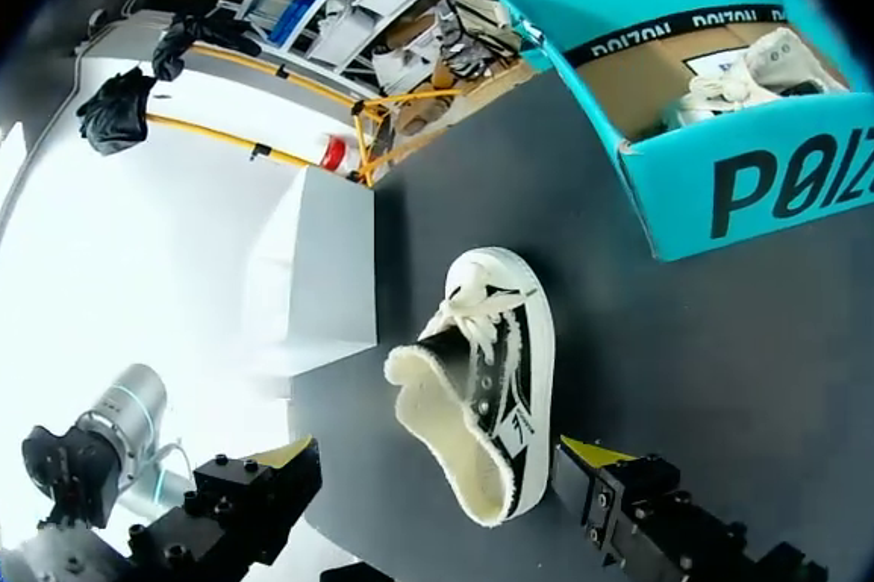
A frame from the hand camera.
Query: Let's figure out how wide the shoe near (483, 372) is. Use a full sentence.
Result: The breadth of the shoe near (483, 372) is about 13.7 centimeters.
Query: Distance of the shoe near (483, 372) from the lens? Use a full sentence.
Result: The camera is separated from the shoe near (483, 372) by 22.7 centimeters.
